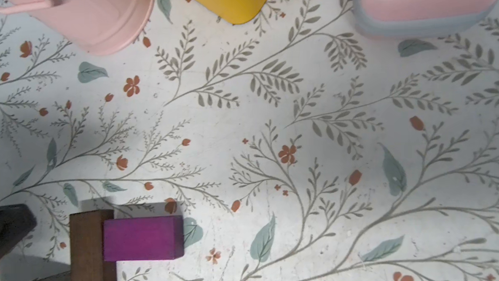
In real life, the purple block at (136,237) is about 62 millimetres long.
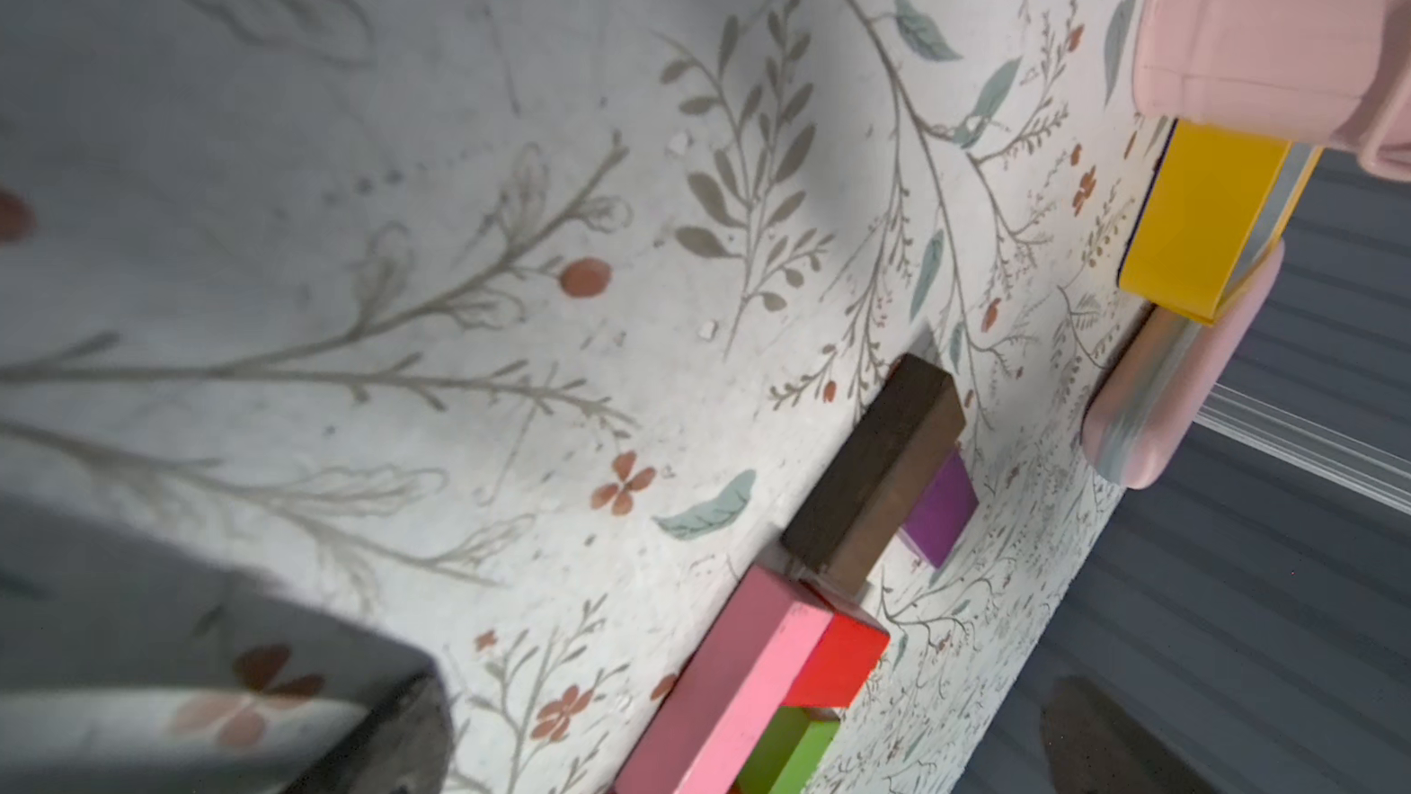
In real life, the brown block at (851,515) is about 58 millimetres long.
